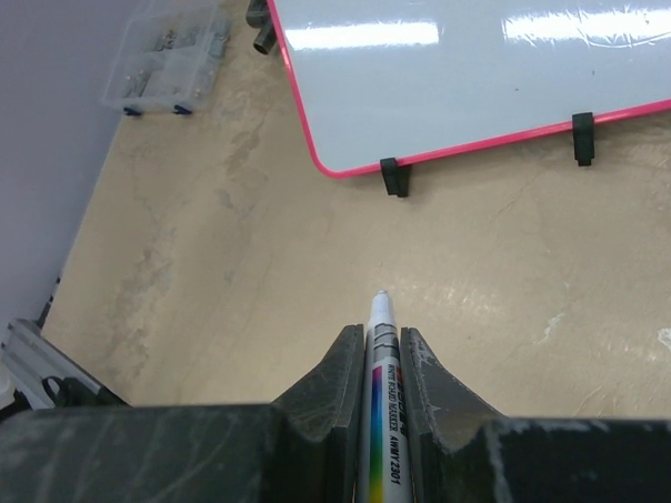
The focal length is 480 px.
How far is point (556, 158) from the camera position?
1.134 feet

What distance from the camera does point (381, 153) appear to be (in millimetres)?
398

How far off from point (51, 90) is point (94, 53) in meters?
0.085

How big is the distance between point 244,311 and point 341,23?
11.24 inches

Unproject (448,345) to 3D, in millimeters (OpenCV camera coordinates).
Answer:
(87, 73, 364)

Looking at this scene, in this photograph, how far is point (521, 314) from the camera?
13.20 inches

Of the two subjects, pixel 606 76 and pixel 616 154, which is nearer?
pixel 606 76

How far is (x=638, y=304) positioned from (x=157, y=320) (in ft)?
1.636

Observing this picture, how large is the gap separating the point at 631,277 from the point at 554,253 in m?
0.053

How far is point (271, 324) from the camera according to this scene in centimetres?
47.6

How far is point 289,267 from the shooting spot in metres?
0.480

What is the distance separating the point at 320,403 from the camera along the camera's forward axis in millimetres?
85

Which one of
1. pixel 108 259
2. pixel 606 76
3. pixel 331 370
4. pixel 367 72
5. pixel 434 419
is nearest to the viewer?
pixel 434 419

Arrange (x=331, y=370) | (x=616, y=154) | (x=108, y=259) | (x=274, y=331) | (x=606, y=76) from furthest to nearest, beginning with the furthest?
1. (x=108, y=259)
2. (x=274, y=331)
3. (x=616, y=154)
4. (x=606, y=76)
5. (x=331, y=370)

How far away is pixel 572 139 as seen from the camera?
340 mm

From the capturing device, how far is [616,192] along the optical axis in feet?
1.032

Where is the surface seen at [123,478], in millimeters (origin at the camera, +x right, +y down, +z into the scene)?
(-13, 15, 32)

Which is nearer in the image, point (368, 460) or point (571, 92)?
point (368, 460)

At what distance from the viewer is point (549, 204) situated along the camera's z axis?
0.341m

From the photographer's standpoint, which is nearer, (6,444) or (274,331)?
(6,444)

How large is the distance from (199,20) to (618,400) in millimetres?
632

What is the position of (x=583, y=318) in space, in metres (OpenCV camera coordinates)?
(0.169, 0.045, 0.310)

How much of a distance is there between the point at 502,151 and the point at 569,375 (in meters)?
0.178
